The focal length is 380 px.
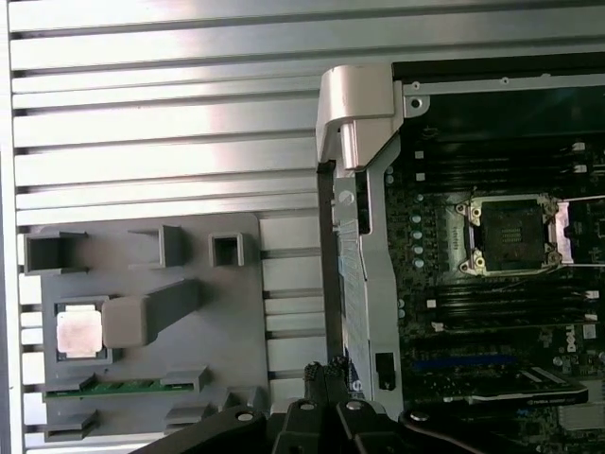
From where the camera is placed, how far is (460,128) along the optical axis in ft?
1.007

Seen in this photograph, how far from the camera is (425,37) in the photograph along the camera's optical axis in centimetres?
37.7

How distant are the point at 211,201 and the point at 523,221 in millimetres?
301

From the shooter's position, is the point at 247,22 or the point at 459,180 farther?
the point at 247,22

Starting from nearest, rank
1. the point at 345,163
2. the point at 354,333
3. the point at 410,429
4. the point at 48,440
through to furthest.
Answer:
the point at 410,429 < the point at 345,163 < the point at 354,333 < the point at 48,440

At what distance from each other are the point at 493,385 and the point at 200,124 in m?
0.351

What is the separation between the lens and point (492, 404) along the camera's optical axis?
280 millimetres

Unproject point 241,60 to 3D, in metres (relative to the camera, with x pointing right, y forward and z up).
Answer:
(-0.061, 0.378, 0.174)

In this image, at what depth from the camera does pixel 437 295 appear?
34.9cm

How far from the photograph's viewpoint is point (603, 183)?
0.353 meters

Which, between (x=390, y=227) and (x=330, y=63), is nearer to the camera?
(x=390, y=227)

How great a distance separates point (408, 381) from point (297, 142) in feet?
0.796

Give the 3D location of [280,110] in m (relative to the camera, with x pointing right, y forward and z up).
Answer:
(-0.021, 0.376, 0.122)

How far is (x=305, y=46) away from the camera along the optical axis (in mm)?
377

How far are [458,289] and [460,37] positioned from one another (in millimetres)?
254

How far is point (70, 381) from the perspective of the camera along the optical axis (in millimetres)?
349

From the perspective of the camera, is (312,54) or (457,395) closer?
(457,395)

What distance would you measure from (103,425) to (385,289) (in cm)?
32.8

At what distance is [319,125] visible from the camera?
0.257 m

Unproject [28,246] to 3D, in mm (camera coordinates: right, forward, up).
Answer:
(-242, 330, -13)

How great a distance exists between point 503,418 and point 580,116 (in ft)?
0.891

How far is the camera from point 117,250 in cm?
36.8

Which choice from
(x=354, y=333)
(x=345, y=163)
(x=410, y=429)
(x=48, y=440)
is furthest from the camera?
(x=48, y=440)
